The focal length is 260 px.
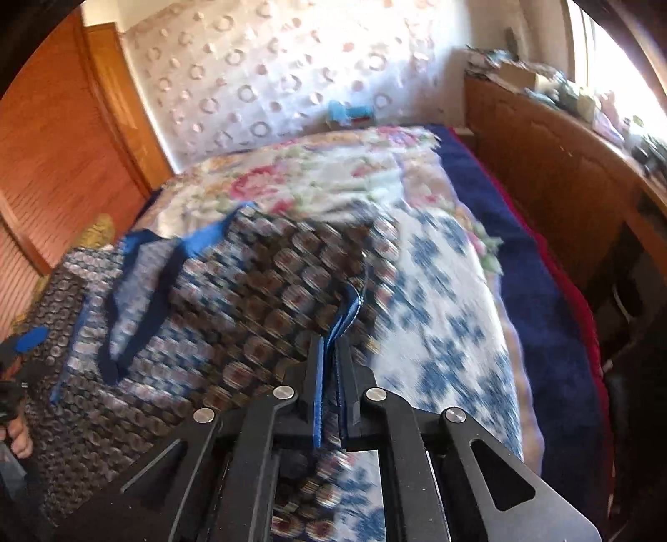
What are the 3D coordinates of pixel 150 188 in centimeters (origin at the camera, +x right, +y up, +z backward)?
(-93.9, 46.1, -106.4)

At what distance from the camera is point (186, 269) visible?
20.0cm

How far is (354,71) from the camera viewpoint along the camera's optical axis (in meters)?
1.324

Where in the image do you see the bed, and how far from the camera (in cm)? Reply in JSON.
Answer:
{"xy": [542, 271], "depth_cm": 42.9}

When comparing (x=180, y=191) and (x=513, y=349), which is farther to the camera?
(x=180, y=191)

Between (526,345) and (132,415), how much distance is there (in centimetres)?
55.1

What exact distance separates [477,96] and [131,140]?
2.465 m

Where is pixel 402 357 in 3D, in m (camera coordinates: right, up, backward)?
(0.046, -0.050, -0.148)

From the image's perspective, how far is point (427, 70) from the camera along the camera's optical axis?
4.026ft

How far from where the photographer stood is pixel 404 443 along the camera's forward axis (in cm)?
5.4

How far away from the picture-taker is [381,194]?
71.7cm

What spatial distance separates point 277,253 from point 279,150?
1079mm

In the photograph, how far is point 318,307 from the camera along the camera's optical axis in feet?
0.537

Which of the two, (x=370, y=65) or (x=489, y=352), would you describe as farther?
(x=370, y=65)

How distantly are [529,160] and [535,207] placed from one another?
0.242 m

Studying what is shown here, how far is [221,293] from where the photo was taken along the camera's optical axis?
0.187 meters

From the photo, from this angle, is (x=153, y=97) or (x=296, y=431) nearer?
(x=296, y=431)

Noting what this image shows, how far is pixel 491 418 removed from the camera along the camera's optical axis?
0.109 m
